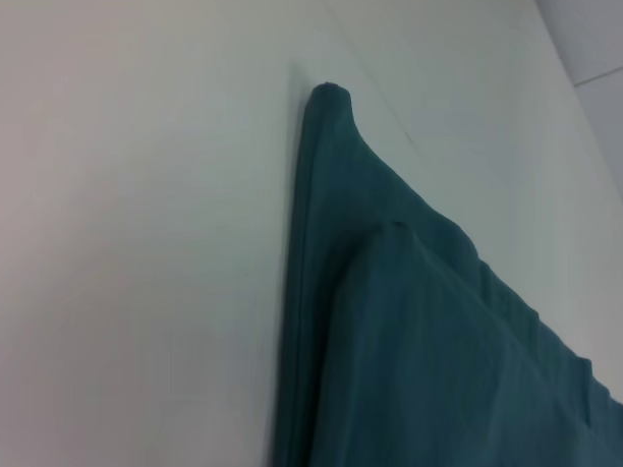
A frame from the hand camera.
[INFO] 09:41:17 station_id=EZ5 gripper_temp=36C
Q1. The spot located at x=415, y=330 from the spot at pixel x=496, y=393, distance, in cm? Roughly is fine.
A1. Around 9 cm, point to point.

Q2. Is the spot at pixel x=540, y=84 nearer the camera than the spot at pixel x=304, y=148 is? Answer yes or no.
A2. no

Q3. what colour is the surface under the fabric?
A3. Pale off-white or light grey

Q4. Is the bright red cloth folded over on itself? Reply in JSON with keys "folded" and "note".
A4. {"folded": true, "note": "the cloth is dark teal, not bright red"}

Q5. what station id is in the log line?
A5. EZ5

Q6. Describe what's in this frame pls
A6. A close-up of a dark teal piece of fabric, folded over on itself, lying on a plain pale surface.

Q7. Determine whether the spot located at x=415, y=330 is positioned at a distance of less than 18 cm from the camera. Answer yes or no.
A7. no

